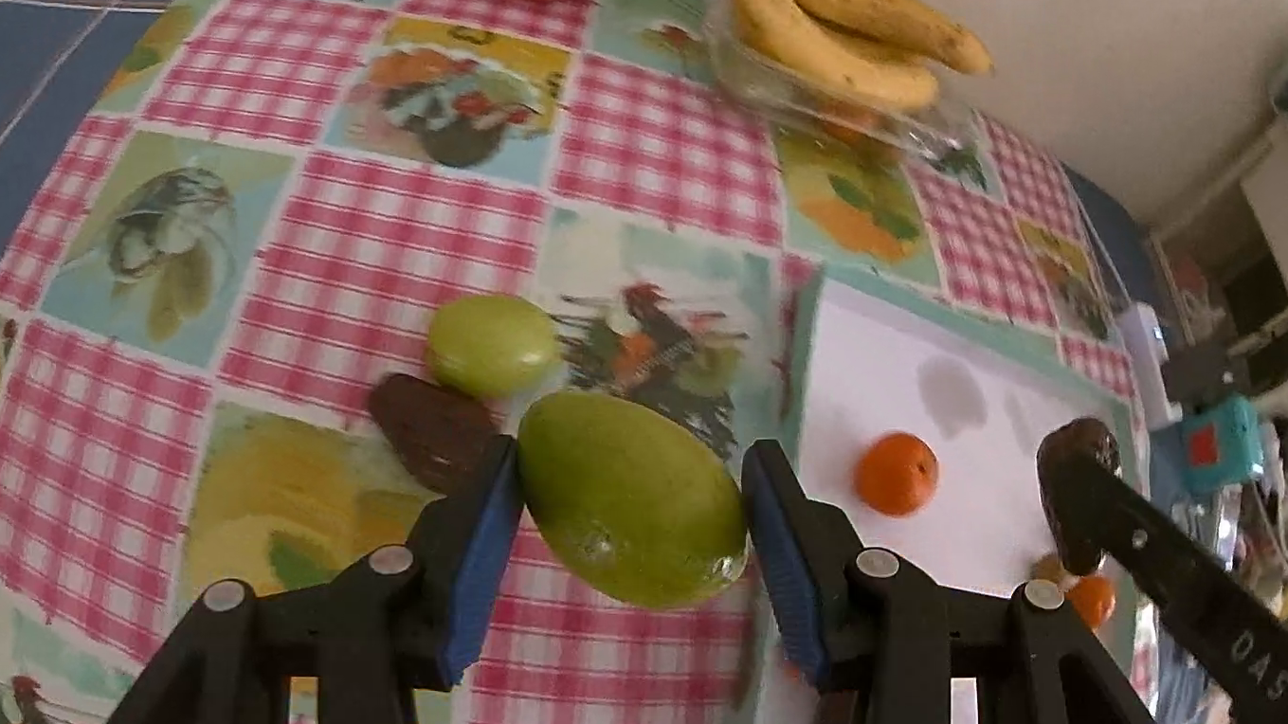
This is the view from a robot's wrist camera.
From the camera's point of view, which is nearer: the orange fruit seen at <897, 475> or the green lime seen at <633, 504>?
The green lime.
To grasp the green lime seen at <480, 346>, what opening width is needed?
~2 inches.
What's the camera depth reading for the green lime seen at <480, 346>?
~8 inches.
